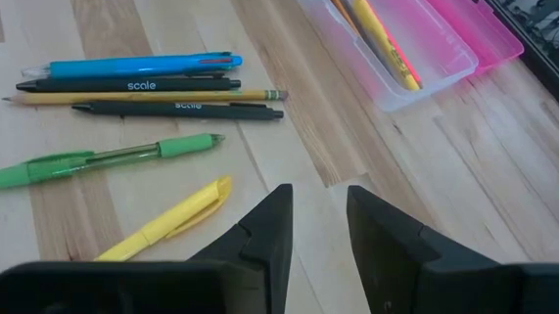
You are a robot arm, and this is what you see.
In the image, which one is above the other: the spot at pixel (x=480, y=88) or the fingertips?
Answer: The spot at pixel (x=480, y=88)
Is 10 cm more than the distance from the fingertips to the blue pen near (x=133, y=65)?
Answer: No
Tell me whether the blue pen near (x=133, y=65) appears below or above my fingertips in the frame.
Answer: Above
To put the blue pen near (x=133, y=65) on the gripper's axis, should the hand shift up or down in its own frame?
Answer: Up
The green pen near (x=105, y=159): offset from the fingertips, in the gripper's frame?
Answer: Left: 12.5 cm, down: 2.3 cm, forward: 8.3 cm
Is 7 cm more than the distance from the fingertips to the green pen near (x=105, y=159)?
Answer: No
